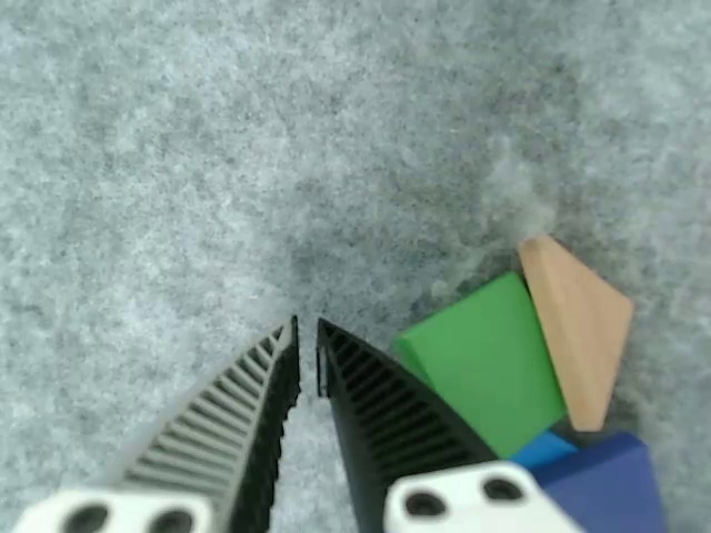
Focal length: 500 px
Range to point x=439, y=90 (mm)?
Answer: 121 mm
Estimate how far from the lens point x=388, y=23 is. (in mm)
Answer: 120 mm
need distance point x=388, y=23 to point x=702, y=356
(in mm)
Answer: 113 mm
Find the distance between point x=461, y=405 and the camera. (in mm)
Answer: 110 mm
